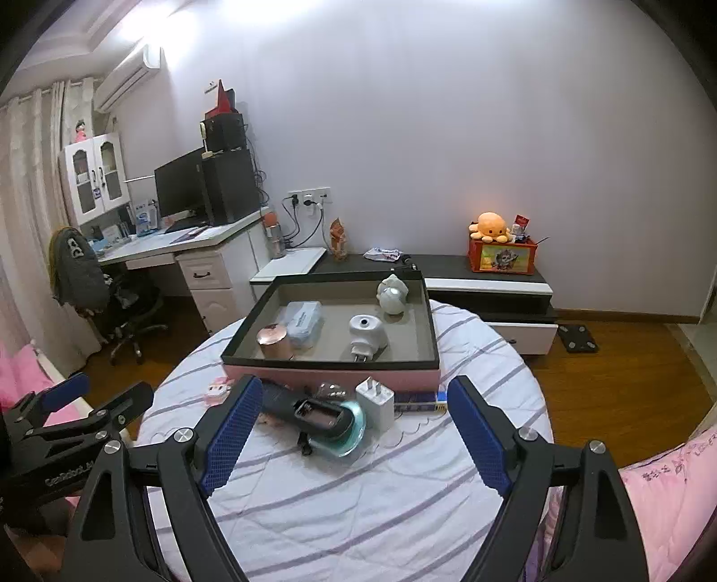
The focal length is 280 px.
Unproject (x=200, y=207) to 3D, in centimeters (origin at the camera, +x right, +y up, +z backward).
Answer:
(-96.2, 62.8, -147.6)

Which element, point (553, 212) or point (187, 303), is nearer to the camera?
point (553, 212)

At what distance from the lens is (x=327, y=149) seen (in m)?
1.260

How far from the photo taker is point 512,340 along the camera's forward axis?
44.65 inches

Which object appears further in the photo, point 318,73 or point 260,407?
point 318,73

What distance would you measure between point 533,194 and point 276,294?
4.492 feet

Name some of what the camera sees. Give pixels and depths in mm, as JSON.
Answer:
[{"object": "pink tin", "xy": [272, 337], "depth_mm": 364}, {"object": "teal dish", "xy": [351, 432], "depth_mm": 255}, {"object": "black remote", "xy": [308, 410], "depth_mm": 275}, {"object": "box", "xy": [331, 374], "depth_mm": 313}, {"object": "charger", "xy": [375, 403], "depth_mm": 267}, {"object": "table", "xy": [358, 502], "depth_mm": 214}]

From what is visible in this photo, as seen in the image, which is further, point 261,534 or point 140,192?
point 140,192

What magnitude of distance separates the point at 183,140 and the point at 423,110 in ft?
4.981

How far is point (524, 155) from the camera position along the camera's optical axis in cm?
103.5

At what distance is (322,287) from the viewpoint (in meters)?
0.518

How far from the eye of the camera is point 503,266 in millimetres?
1172

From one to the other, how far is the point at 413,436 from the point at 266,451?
16.5 cm

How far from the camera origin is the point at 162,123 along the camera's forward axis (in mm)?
1285

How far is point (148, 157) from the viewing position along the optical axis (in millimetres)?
1447

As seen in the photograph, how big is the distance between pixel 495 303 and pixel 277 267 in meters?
1.100

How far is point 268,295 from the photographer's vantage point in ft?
1.583

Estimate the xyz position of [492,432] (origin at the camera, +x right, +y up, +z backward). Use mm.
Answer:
(44, -39, -72)
